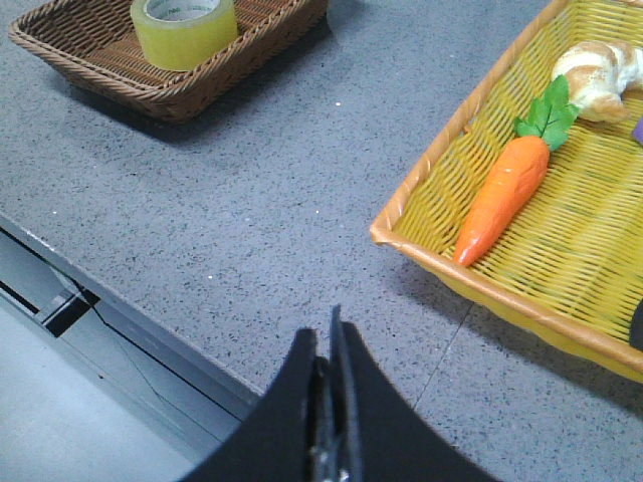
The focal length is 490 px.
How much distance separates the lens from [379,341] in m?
0.339

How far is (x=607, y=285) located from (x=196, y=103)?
382 millimetres

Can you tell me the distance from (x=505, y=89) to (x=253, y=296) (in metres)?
0.282

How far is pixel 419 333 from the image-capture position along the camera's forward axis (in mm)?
342

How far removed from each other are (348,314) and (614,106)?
29.2 cm

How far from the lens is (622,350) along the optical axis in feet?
0.848

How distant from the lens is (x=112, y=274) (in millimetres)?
386

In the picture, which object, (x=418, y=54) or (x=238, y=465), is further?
(x=418, y=54)

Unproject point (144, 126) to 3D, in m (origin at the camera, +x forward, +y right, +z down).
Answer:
(0.506, -0.177, -0.105)

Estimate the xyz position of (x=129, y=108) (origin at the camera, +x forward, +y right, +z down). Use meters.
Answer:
(0.524, -0.199, -0.127)

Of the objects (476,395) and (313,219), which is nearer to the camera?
(476,395)

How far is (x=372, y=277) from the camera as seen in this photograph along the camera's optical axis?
37.4 centimetres

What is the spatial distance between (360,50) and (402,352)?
38.7cm

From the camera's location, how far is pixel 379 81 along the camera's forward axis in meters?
0.543

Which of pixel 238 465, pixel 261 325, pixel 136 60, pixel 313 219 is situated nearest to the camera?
pixel 238 465

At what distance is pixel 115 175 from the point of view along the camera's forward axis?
1.509 feet

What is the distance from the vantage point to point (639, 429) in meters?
0.296

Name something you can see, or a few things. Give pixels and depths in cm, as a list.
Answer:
- croissant (595, 79): 42.9 cm
- toy carrot (504, 194): 37.3 cm
